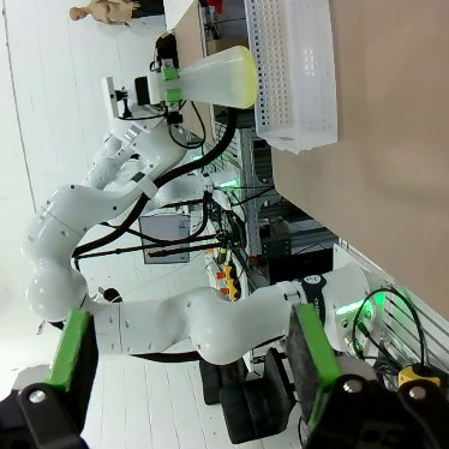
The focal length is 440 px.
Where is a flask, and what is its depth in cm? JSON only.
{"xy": [216, 78], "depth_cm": 65.9}
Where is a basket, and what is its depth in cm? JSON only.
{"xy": [293, 55], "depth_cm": 59.7}
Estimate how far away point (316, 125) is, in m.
0.64
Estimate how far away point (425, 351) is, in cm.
66.2
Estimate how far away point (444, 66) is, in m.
0.37
